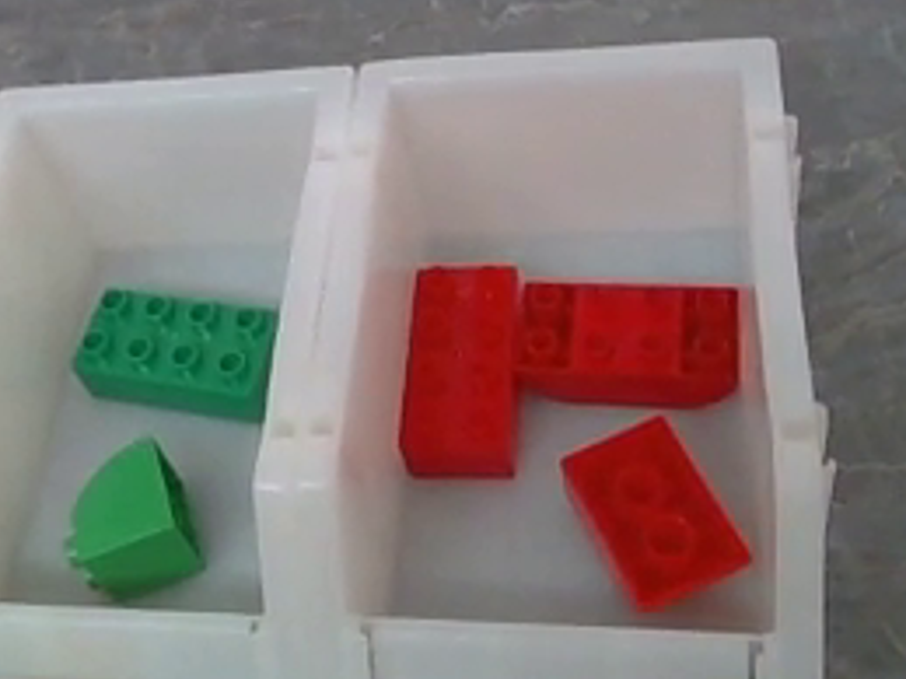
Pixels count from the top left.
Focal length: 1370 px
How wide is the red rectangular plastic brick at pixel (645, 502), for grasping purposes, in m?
That'd be about 0.03m.

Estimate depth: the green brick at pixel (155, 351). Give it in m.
It's 0.43m away.

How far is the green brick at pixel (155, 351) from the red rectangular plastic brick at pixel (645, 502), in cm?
Around 16cm.

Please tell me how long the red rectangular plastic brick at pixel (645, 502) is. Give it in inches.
Maybe 2in.

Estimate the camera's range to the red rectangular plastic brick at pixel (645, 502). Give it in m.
I'd say 0.37m.

